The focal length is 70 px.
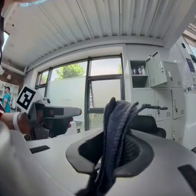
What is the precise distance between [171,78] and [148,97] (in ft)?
1.71

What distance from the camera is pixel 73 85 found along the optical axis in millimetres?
1986

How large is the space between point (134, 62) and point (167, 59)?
129.2 centimetres

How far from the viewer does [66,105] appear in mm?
1374

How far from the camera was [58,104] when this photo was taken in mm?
2108

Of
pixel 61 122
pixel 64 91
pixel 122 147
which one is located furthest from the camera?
pixel 64 91

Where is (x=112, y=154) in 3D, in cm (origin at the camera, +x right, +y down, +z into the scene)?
(1.7, 7.7, 7.6)

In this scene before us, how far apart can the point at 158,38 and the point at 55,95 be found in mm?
3674

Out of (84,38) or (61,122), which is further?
(84,38)

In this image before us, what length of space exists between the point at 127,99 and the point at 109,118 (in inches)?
42.12

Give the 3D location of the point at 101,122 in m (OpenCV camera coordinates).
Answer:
(0.072, 0.616, 1.679)

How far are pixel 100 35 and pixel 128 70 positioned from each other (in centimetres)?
140.6

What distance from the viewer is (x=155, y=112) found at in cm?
65.9

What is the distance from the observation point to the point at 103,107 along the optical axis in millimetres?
1740

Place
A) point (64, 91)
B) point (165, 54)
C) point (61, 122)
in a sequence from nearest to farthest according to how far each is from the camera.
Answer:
point (61, 122), point (165, 54), point (64, 91)

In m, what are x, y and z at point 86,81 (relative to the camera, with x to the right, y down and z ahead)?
(-0.308, -0.426, 1.783)

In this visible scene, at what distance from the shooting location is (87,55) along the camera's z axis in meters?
1.82

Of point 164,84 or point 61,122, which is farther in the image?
point 164,84

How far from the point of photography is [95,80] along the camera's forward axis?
1836mm

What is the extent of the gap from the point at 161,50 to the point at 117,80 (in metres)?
1.52

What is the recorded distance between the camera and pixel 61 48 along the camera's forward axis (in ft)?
5.94

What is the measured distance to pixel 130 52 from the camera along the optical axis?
1309 millimetres

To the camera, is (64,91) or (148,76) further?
(64,91)
